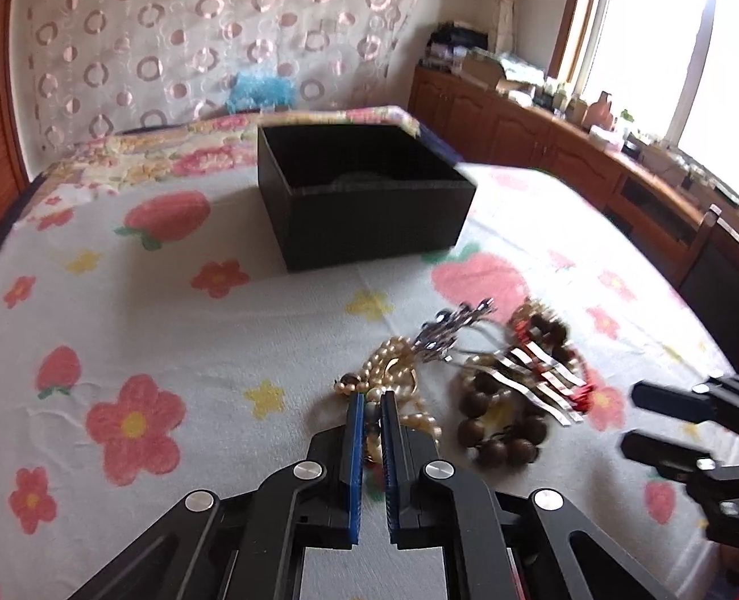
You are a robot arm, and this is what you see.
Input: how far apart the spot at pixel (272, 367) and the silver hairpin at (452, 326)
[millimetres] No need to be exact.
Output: 95 mm
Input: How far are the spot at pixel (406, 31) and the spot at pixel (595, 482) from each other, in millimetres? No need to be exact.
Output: The distance is about 2343 mm.
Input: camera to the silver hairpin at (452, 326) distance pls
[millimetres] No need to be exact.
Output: Depth: 182 mm.
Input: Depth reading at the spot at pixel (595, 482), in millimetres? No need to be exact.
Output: Somewhere near 138 mm.
